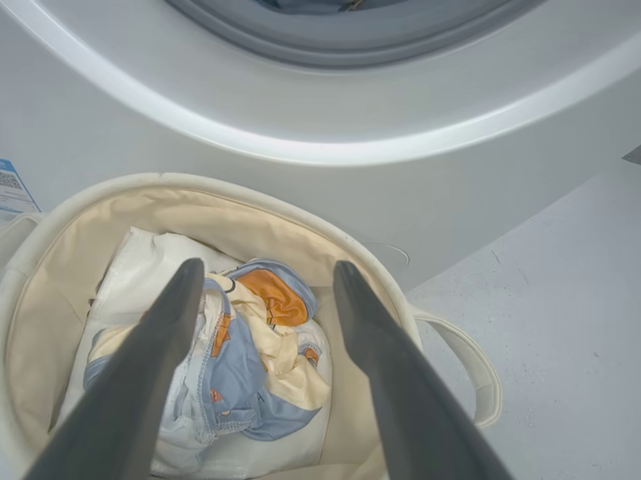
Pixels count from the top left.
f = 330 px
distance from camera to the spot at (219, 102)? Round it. The camera is 0.27 metres from the spot at (219, 102).
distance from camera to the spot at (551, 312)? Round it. The camera is 0.70 metres from the spot at (551, 312).
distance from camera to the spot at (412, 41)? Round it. The camera is 0.23 metres from the spot at (412, 41).
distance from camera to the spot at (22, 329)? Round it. The camera is 0.22 metres from the spot at (22, 329).
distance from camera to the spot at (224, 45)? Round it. The camera is 0.23 metres from the spot at (224, 45).
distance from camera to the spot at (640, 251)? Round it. The camera is 0.93 metres from the spot at (640, 251).
